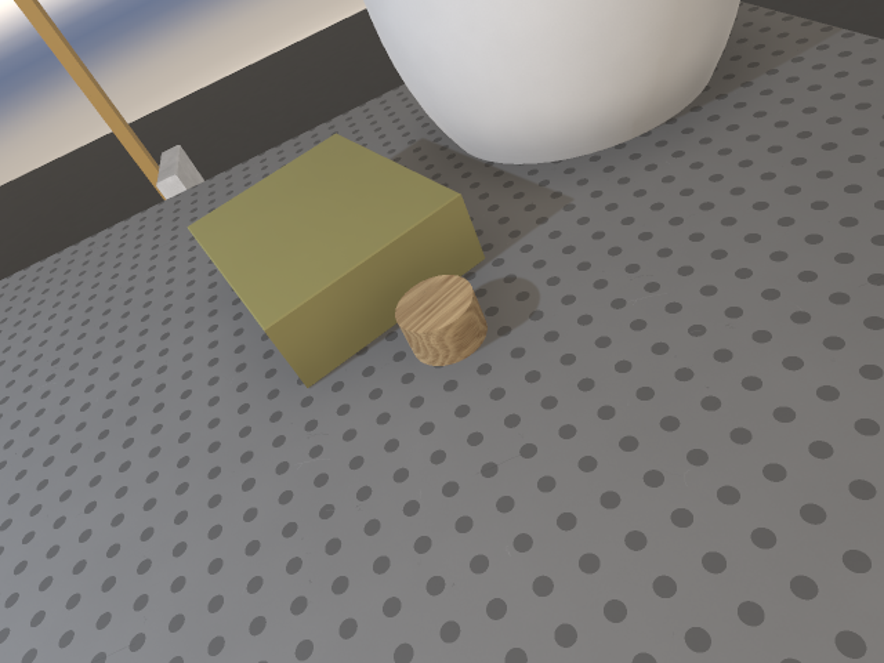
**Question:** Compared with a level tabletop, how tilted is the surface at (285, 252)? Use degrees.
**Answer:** 0

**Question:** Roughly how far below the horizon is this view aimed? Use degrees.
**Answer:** 40

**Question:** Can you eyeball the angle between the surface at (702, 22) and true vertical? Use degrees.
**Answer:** 11

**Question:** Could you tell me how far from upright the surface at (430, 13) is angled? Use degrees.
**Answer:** 1

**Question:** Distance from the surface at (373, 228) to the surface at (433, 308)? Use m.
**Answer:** 0.057

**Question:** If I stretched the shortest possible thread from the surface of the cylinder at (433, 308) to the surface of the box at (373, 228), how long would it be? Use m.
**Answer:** 0.012

